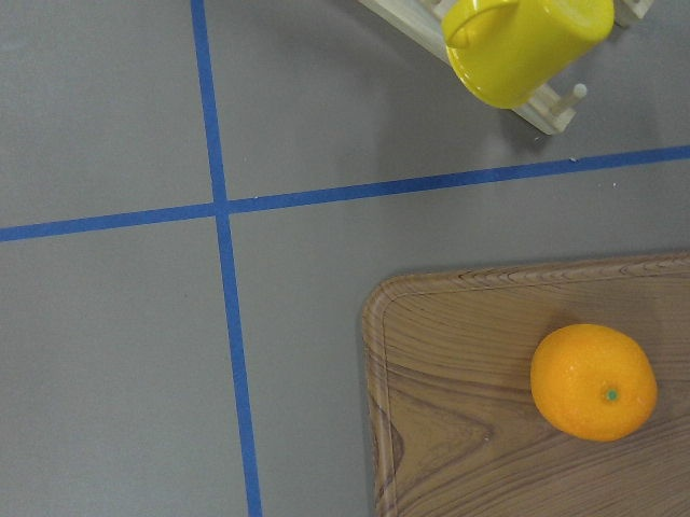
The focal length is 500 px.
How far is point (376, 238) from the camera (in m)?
0.373
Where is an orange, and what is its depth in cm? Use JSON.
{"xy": [593, 381], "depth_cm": 30.6}
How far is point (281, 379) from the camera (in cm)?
37.0
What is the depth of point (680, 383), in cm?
35.7
